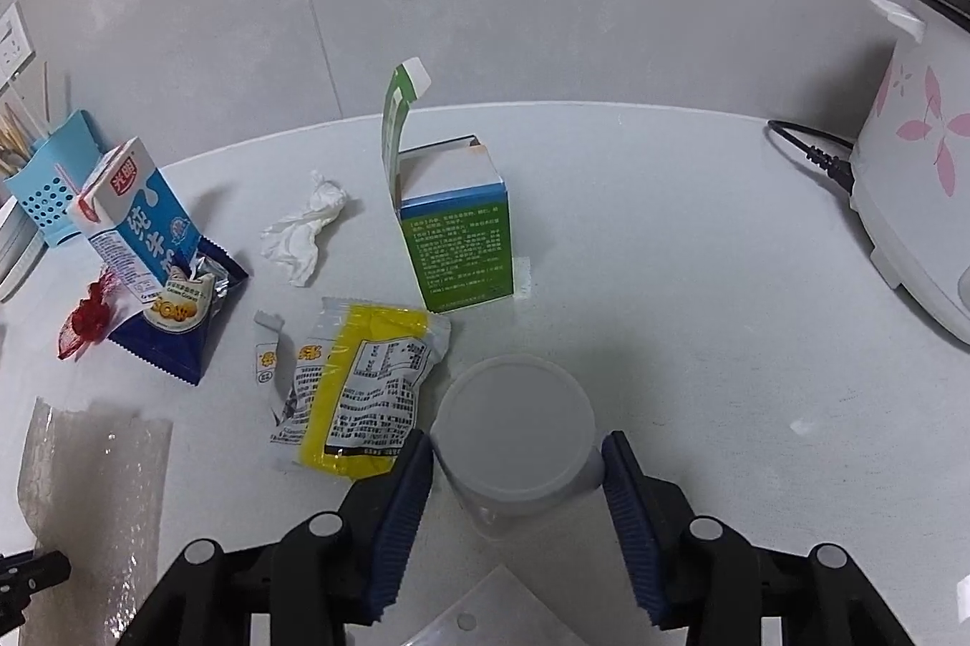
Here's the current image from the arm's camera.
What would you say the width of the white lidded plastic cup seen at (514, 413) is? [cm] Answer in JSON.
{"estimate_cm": 3.8}

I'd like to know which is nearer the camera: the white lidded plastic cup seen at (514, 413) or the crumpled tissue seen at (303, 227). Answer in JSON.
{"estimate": "white lidded plastic cup"}

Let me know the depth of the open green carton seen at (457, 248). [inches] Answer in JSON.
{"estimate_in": 7.7}

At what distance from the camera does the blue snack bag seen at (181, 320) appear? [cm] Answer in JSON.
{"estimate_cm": 20.2}

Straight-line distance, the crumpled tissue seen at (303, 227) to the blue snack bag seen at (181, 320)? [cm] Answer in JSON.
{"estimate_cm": 10.0}

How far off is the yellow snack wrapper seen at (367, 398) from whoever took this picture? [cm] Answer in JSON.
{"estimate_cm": 18.2}

